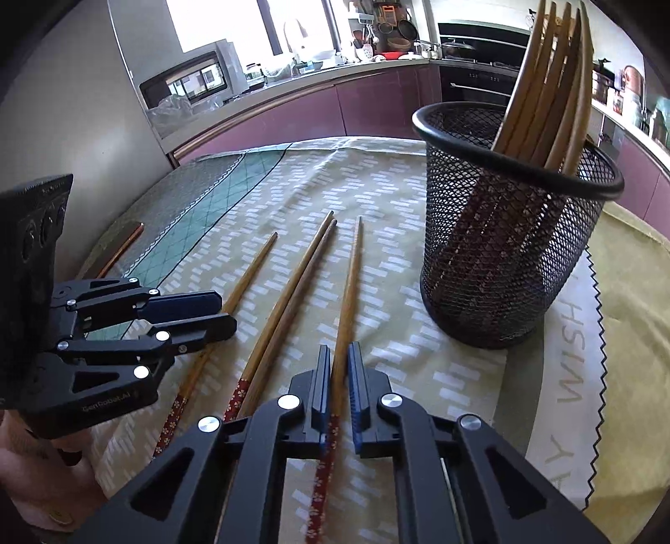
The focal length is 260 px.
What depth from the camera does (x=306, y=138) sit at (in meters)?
0.828

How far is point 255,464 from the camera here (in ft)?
0.171

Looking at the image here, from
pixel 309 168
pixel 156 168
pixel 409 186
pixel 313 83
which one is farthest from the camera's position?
pixel 313 83

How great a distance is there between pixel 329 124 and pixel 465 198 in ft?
3.426

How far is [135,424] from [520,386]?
23.8cm

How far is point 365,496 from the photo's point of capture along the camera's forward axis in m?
0.085

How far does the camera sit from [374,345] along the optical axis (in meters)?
0.131

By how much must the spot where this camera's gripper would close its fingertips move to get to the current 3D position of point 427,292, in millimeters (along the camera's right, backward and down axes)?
(48, -5, -35)

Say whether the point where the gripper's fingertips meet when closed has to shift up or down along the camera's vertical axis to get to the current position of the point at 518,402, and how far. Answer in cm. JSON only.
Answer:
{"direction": "down", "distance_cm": 1.8}

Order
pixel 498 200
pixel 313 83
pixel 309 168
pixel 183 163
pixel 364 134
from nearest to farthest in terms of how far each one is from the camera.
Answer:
pixel 498 200
pixel 309 168
pixel 183 163
pixel 313 83
pixel 364 134

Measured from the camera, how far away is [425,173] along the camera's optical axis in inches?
8.66

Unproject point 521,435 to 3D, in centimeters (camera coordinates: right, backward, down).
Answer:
(8.5, -8.2, 6.8)

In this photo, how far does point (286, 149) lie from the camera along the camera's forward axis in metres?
0.302

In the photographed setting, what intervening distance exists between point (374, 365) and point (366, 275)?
5.9 centimetres

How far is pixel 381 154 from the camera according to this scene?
247 mm

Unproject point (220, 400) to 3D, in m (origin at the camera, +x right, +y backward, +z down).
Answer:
(-0.066, -0.126, 0.063)

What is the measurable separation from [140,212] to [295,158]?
0.963 feet

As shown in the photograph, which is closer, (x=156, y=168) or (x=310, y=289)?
(x=310, y=289)

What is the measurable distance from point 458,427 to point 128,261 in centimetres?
37.4

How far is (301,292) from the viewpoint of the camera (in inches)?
6.33

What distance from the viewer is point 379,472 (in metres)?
0.091

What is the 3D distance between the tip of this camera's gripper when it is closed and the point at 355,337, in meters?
0.016

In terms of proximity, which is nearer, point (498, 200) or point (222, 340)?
point (498, 200)

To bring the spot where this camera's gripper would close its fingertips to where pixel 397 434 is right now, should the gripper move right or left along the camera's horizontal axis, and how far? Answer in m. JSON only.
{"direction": "right", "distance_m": 0.018}

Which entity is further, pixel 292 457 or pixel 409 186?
pixel 409 186

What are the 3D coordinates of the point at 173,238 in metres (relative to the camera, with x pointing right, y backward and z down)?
(-0.189, -0.253, -0.060)
